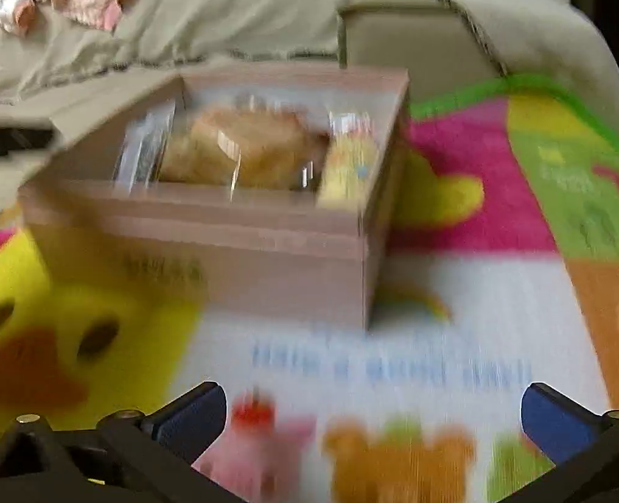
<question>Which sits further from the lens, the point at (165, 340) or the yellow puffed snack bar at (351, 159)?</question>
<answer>Of the yellow puffed snack bar at (351, 159) and the point at (165, 340), the one sitting further away is the yellow puffed snack bar at (351, 159).</answer>
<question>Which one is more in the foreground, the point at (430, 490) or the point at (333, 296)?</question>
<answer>Comparing the point at (430, 490) and the point at (333, 296), the smaller distance from the camera belongs to the point at (430, 490).</answer>
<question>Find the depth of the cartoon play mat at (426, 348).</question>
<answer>The camera's distance to the cartoon play mat at (426, 348) comes out to 194 millimeters.</answer>
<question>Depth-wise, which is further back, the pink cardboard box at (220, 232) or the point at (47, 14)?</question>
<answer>Of the two, the pink cardboard box at (220, 232) and the point at (47, 14), the farther is the point at (47, 14).</answer>
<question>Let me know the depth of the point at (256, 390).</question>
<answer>From the lens, the point at (256, 390) is about 184 millimeters away.</answer>
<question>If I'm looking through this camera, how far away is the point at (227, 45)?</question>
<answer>Relative to the camera, the point at (227, 45) sits at a depth of 963 millimeters.</answer>
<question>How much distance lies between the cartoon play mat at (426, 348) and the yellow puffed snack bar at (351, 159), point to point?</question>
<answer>Measured point to point, the cartoon play mat at (426, 348) and the yellow puffed snack bar at (351, 159) are 115 millimeters apart.</answer>
